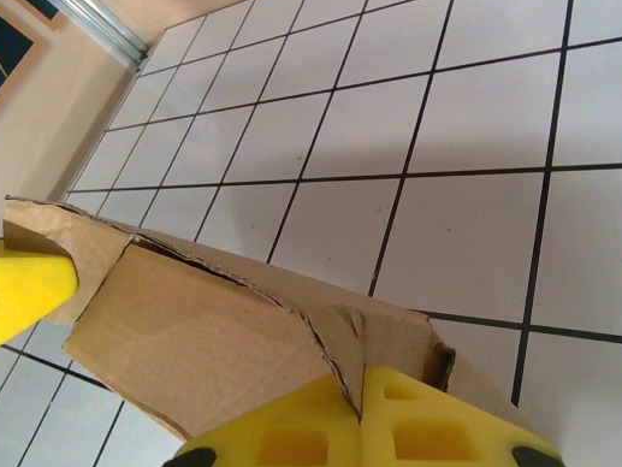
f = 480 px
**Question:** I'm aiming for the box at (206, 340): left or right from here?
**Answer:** Left

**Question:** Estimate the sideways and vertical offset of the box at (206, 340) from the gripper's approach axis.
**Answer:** Left: 4.8 cm / down: 2.8 cm

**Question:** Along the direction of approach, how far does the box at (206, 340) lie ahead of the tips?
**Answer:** Roughly 5.1 cm

